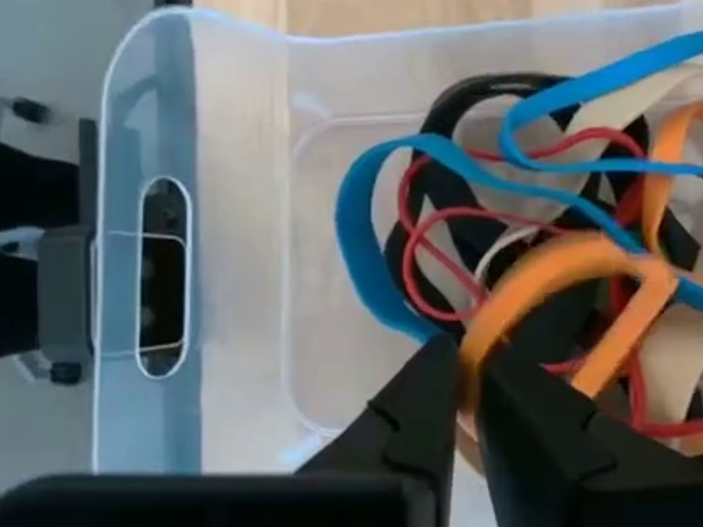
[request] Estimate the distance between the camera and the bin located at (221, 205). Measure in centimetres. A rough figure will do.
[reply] Somewhere near 23 centimetres.
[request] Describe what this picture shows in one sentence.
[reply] A black gripper holds an orange band over a clear plastic bin containing a tangle of blue, red, black, orange and cream bands.
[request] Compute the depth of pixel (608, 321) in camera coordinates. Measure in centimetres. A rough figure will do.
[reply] Roughly 14 centimetres from the viewpoint.
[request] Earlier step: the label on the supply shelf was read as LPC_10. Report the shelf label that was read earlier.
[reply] LPC_10
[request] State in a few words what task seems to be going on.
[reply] Picking up or placing rubber bands
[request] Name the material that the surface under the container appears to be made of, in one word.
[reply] Wood
